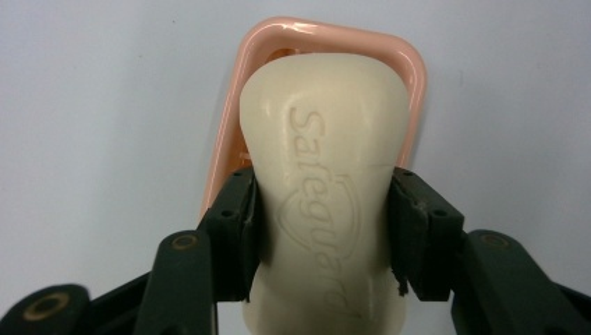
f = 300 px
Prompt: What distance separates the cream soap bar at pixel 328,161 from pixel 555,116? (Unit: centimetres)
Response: 13.5

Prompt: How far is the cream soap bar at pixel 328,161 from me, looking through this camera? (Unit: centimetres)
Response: 7.5

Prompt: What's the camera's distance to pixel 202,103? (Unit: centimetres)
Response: 17.6

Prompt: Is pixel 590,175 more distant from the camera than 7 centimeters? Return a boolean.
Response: True

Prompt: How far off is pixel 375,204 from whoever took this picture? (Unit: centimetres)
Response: 8.0

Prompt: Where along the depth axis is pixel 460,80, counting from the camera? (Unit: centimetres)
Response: 14.9

